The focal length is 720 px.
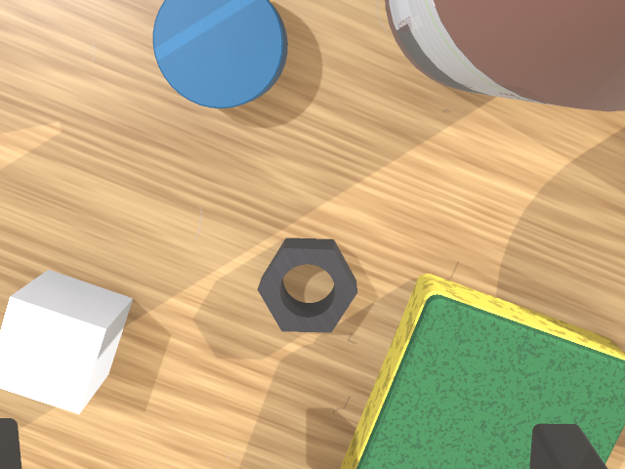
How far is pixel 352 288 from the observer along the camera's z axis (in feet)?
0.69

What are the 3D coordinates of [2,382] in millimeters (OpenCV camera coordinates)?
(-87, 42, 205)

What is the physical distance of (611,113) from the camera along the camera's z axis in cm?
21.1

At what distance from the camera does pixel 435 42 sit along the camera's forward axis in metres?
0.14

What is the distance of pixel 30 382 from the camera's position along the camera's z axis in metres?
0.20

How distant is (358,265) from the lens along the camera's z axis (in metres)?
0.22

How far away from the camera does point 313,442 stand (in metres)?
0.24

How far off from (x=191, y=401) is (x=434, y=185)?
105mm

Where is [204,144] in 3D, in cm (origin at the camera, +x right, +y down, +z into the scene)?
(-3.2, -2.7, 21.6)

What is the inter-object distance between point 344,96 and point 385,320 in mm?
71

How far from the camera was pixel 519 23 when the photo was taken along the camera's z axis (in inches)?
3.86

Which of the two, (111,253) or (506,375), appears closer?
(506,375)

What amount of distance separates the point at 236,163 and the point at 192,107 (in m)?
0.02

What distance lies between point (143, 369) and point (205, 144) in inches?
3.00

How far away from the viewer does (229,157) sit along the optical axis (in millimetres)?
217
